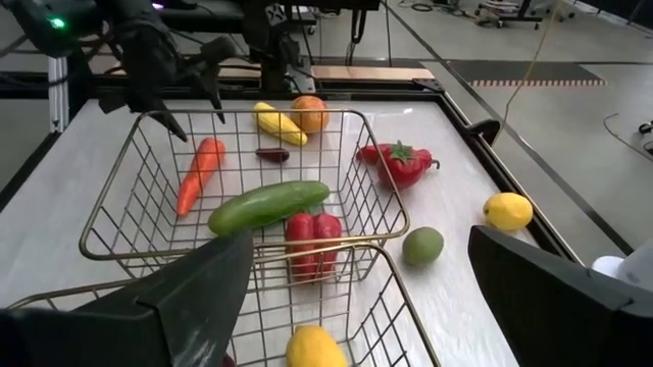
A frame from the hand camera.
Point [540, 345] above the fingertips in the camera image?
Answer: No.
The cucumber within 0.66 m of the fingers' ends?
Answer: yes
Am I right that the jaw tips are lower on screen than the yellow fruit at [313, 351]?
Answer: No.
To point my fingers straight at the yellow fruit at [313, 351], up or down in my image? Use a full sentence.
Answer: Judging by the wrist camera, the tool tip reaches alignment with the yellow fruit at [313, 351] by moving down.
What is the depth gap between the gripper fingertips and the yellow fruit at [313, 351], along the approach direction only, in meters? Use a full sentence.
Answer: Along the tool axis, the yellow fruit at [313, 351] sits beyond the tool tip by 0.118 m.
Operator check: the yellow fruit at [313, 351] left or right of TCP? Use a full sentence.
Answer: Aligning the TCP with the yellow fruit at [313, 351] requires a shift to the left.
